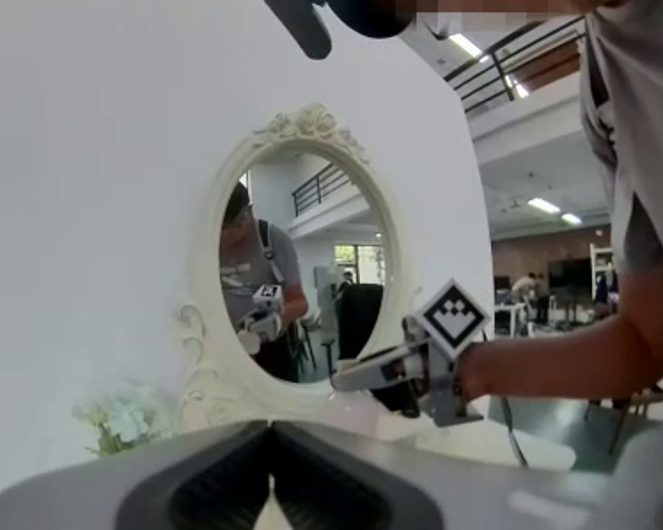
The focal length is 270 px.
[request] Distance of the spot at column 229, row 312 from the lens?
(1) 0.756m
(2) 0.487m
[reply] 2
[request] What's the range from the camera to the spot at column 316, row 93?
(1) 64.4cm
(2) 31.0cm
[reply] 1
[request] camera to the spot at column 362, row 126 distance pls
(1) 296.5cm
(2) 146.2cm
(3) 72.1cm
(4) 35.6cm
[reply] 3
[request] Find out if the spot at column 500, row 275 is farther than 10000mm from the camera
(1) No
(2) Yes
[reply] 1
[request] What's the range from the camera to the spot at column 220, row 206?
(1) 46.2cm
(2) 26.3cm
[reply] 1
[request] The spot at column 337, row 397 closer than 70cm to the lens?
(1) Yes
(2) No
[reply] 1
